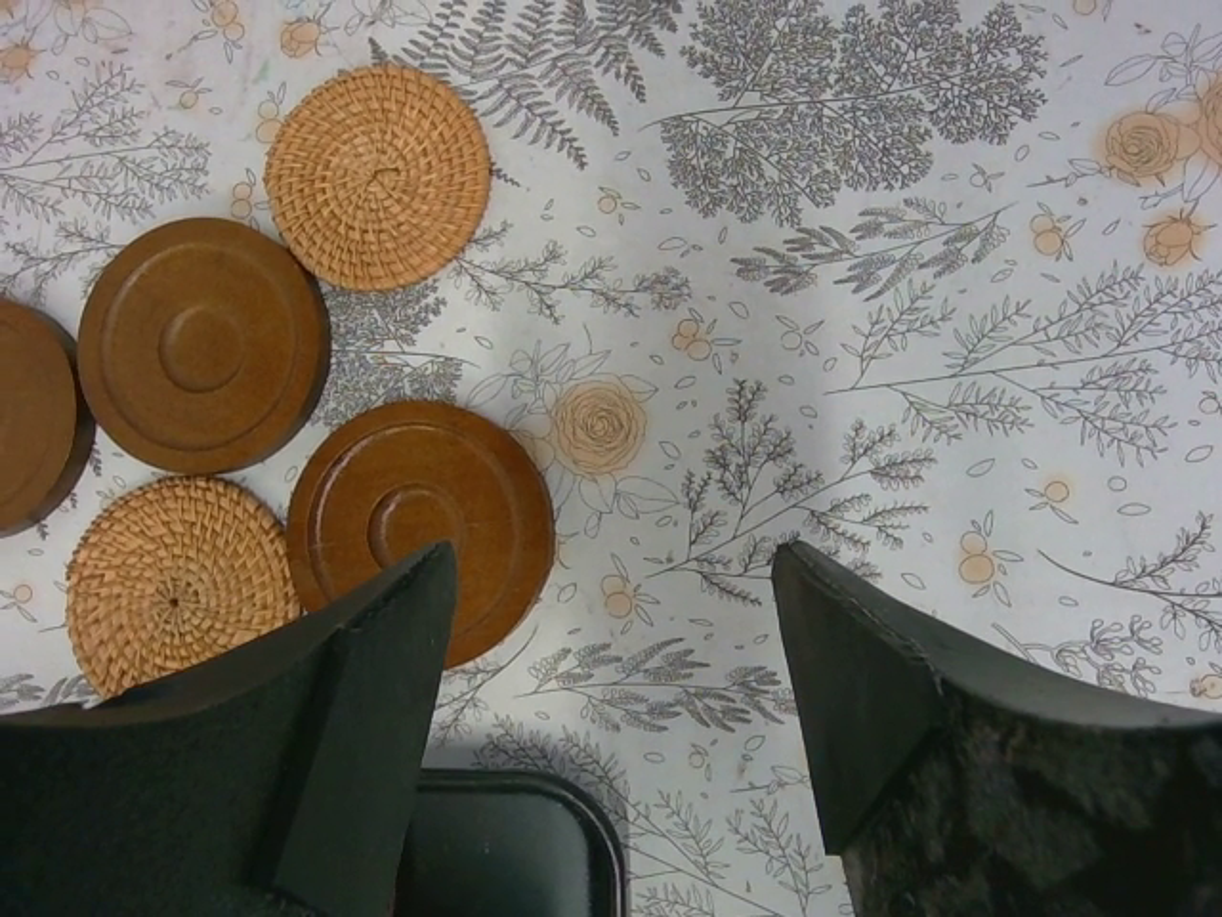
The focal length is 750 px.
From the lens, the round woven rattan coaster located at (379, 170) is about 12.4in away.
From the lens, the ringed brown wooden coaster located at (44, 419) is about 12.7in away.
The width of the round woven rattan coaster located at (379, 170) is 3.8in.
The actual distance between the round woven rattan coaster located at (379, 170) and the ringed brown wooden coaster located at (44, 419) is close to 7.2in.
